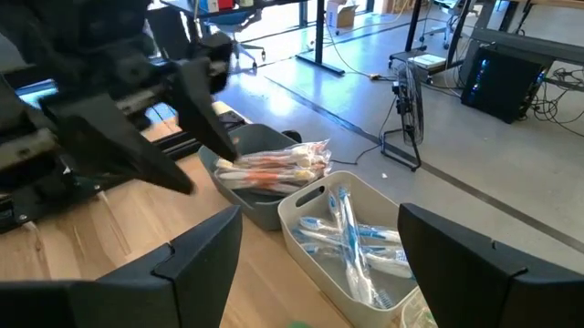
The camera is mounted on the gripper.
Say which is more distant from the camera: the spot at pixel (522, 200) or the spot at pixel (285, 220). -> the spot at pixel (522, 200)
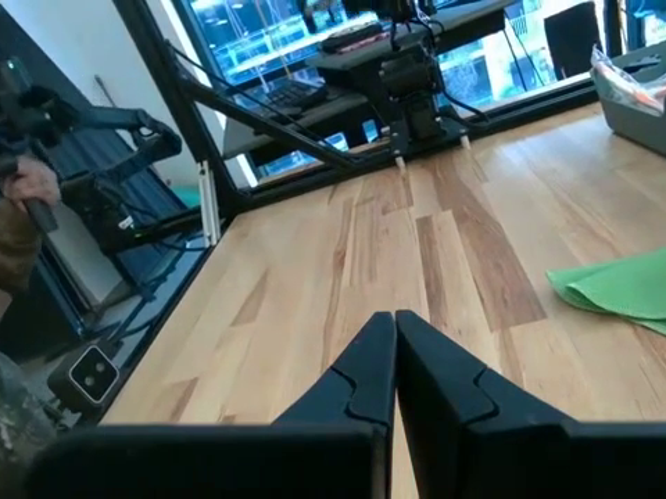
Say which is more distant from the camera: the spot at pixel (56, 478) or the spot at pixel (605, 264). -> the spot at pixel (605, 264)
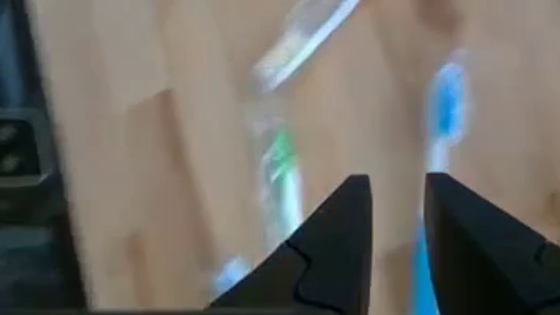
Say which is more distant from the camera: the spot at pixel (529, 179) or the spot at pixel (35, 292). -> the spot at pixel (35, 292)
